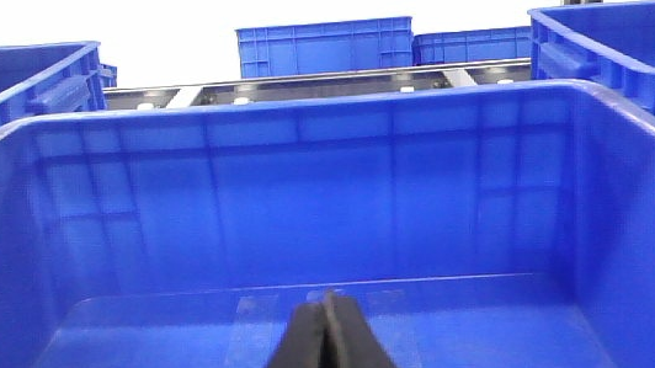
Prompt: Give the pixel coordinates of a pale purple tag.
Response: I can't tell, because I don't see any pale purple tag.

